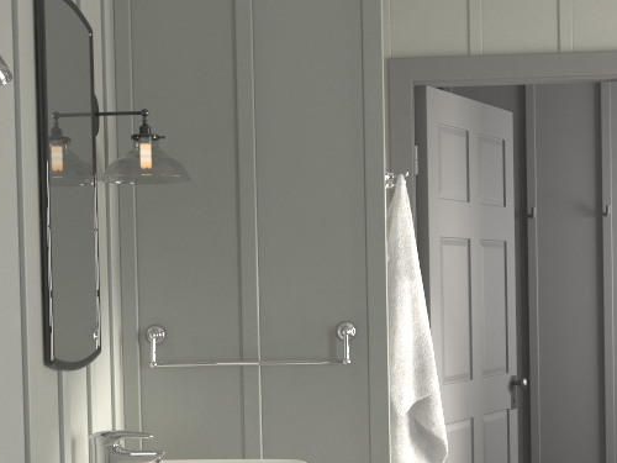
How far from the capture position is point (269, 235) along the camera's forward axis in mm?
3107

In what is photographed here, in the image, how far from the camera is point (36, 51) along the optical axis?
2429mm

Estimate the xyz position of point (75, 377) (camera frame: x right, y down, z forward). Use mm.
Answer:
(-563, 352, 2624)

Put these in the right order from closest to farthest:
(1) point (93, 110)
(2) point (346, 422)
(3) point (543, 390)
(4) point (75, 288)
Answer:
1. (4) point (75, 288)
2. (1) point (93, 110)
3. (2) point (346, 422)
4. (3) point (543, 390)

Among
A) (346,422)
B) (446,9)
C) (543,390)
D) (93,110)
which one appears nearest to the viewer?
(93,110)

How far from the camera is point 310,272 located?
309 cm

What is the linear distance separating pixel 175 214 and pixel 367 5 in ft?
2.61

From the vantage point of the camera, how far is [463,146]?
4416 mm

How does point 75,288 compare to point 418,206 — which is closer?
point 75,288

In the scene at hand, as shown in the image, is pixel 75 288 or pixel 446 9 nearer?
pixel 75 288

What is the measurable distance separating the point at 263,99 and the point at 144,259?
0.57 metres

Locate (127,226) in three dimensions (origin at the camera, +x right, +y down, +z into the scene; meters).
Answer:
(-0.51, -0.01, 3.12)

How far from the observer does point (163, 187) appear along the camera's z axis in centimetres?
313

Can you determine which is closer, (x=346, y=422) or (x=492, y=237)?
(x=346, y=422)

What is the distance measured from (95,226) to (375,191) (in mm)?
794

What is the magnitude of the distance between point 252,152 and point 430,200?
3.99 feet

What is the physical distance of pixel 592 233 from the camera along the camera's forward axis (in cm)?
535

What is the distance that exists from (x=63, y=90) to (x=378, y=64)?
0.95 m

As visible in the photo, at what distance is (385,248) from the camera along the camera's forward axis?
3.08 metres

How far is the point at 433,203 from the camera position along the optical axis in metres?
4.17

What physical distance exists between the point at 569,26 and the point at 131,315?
6.67ft

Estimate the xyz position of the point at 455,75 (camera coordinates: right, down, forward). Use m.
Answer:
(0.55, -0.57, 4.10)

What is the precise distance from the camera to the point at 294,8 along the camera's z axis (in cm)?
314
